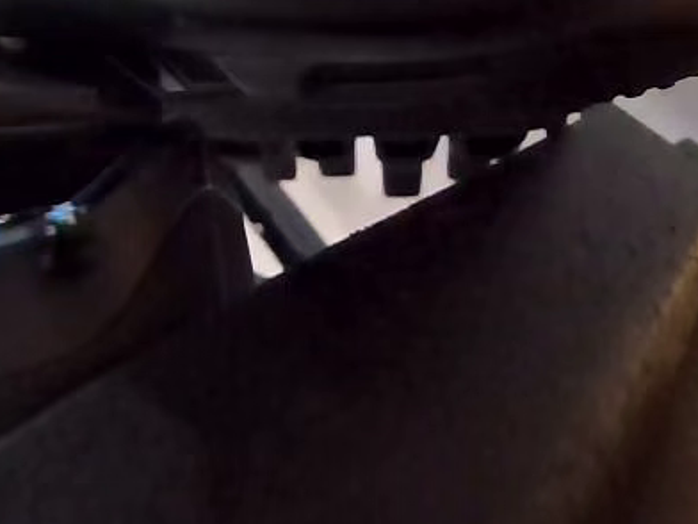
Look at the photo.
Camera-wise, the spot at pixel (570, 195) or the spot at pixel (545, 491), which is closer?
a. the spot at pixel (545, 491) b. the spot at pixel (570, 195)
Answer: a
